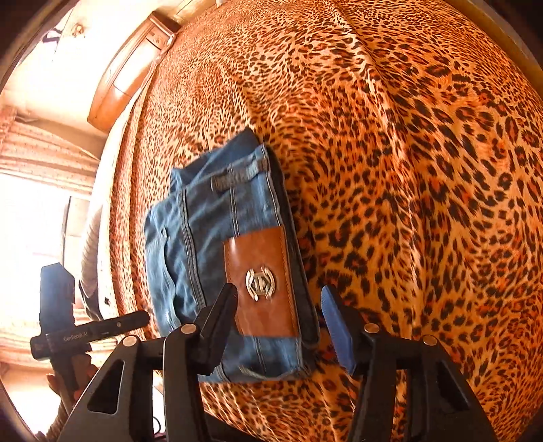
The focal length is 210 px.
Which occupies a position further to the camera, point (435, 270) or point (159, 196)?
point (159, 196)

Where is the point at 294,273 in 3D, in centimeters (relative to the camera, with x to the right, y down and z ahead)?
(1.4, 3.1, 15.5)

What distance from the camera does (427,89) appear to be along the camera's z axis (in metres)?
0.131

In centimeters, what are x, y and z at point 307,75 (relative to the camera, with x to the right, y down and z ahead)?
(3.9, -19.6, 20.6)

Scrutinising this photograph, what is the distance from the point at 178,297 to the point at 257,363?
112mm

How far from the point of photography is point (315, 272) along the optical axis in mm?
173

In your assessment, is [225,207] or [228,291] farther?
[225,207]

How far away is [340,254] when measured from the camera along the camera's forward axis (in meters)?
0.165

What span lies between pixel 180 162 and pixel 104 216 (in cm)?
57.3

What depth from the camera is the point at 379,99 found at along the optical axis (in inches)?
5.90

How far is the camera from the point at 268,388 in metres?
0.183

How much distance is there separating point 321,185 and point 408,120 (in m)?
0.109

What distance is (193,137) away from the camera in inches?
12.39

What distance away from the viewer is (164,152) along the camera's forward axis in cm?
37.1

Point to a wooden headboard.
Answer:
[129,71]

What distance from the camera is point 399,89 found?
148 mm

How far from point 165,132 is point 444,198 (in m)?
0.515

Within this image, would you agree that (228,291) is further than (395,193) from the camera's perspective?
No

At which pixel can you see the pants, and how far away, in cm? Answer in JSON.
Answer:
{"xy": [217, 245], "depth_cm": 18.7}
